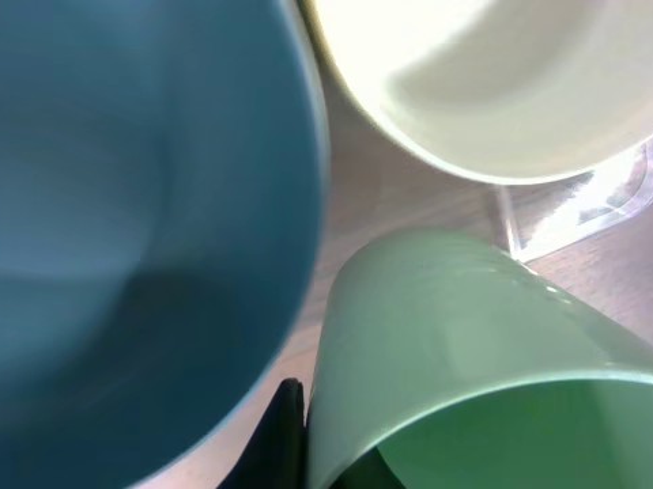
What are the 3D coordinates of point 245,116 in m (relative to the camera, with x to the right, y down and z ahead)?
(-0.023, -0.037, 0.127)

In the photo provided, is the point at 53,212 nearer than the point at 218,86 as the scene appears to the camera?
No

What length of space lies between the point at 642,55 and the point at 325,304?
0.150 metres

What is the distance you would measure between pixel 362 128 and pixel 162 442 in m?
0.135

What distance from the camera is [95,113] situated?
0.141m

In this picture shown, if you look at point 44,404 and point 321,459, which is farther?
point 44,404

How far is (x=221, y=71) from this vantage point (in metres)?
0.124

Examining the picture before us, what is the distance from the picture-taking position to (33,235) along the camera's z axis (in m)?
0.150

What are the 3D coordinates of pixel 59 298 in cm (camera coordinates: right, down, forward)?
(-9.8, 2.0, 15.8)

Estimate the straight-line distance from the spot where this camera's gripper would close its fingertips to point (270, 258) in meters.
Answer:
0.053

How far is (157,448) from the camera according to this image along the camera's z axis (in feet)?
0.450

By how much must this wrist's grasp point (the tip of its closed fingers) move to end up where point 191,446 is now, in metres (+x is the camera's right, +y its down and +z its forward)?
(-0.038, 0.028, 0.038)

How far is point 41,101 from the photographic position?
0.449 feet

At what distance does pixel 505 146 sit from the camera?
13.3cm

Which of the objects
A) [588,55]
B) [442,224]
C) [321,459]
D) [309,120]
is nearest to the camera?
[321,459]

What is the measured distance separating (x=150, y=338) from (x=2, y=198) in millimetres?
68

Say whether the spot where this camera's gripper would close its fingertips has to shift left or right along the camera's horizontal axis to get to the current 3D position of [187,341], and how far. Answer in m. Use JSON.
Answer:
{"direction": "left", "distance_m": 0.046}

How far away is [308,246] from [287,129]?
3.3 cm

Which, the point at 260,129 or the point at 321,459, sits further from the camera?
the point at 260,129

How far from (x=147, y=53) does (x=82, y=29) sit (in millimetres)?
20

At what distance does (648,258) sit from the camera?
0.230 metres

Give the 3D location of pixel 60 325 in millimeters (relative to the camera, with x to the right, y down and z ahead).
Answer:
(-98, 30, 160)

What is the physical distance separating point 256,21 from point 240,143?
0.119ft

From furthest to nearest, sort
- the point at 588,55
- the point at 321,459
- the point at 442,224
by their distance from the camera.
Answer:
the point at 442,224 > the point at 588,55 > the point at 321,459

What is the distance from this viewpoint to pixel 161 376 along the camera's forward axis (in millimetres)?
151

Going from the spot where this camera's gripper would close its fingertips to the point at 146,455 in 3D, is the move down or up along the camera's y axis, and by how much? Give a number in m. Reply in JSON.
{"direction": "down", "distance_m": 0.033}

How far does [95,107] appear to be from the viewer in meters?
0.140
